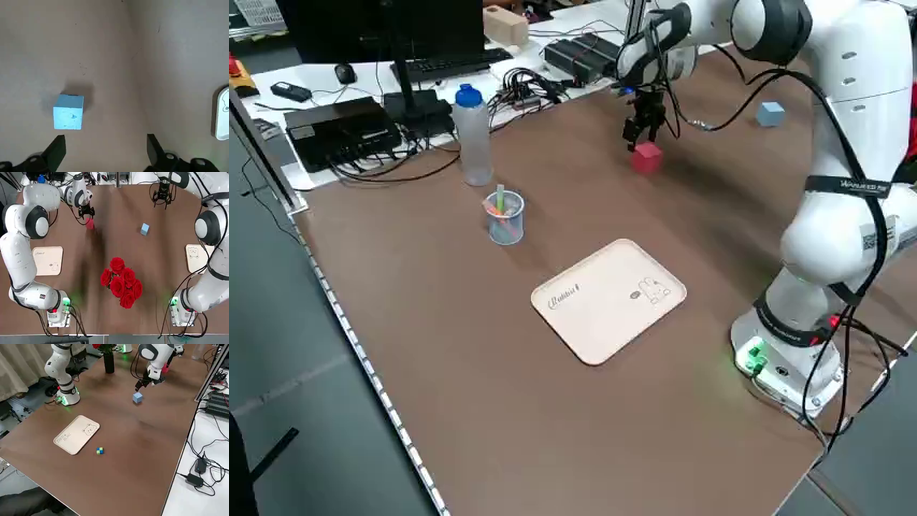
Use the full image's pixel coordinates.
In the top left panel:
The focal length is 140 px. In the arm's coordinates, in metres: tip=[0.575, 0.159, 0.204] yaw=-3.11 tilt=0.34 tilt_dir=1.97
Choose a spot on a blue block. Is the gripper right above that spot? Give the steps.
Blue block: at (69, 111)
Where the gripper would land: (101, 74)
Error right in the picture ≈ -0.077 m
Error up in the picture ≈ -0.065 m
Picture right, in the arm's axes = (cos(yaw), sin(yaw)) = (cos(-3.11), sin(-3.11)) = (-1.000, -0.032)
Picture up, in the arm's axes = (-sin(yaw), cos(yaw)) = (0.032, -1.000)
Move = error right · picture right + error up · picture up = -0.077 · (-1.000, -0.032) + (-0.065) · (0.032, -1.000) = (0.075, 0.067) m
New position = tip + move = (0.575, 0.159) + (0.075, 0.067) = (0.650, 0.226) m
Distance to move = √(0.075² + 0.067²) = 0.101 m
Lined up (within 0.02 m)? 0.101 ≥ 0.02, so no
